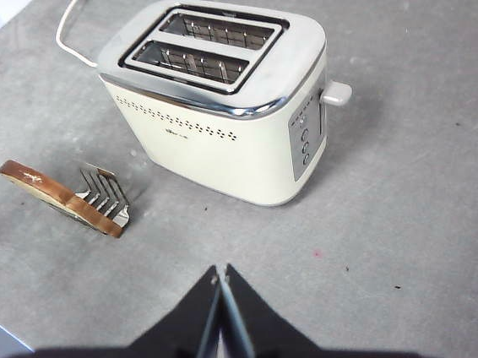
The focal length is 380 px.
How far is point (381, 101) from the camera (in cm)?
54.2
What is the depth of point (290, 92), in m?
0.350
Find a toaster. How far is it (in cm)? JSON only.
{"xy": [223, 110], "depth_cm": 35.3}
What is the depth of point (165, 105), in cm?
39.4
